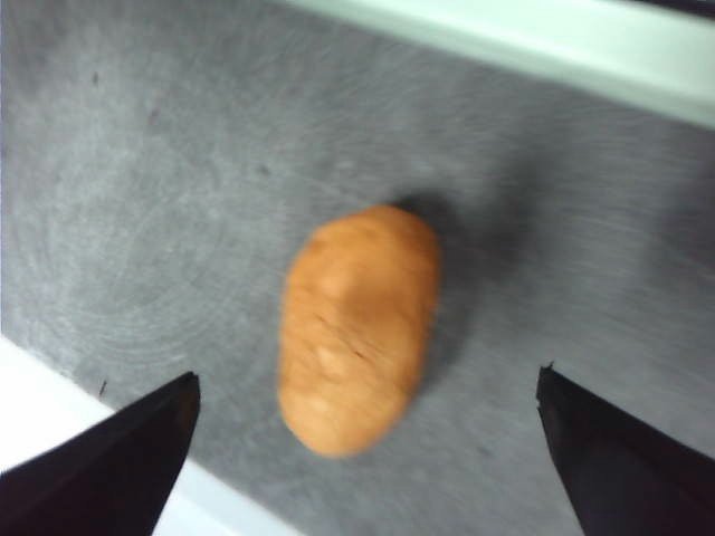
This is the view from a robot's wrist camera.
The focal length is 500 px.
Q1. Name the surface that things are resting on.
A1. A scuffed dark grey surface

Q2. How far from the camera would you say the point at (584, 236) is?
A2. 0.181 metres

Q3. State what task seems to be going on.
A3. Possibly picking up the potato-like object

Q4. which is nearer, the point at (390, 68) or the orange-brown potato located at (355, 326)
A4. the orange-brown potato located at (355, 326)

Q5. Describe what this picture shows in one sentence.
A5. An orange-brown, potato-like object lies on a dark grey surface between two pale edges, with two black gripper fingers at the bottom corners.

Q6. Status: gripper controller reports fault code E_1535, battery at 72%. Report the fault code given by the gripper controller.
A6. E_1535

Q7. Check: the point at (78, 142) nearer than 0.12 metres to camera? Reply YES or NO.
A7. NO

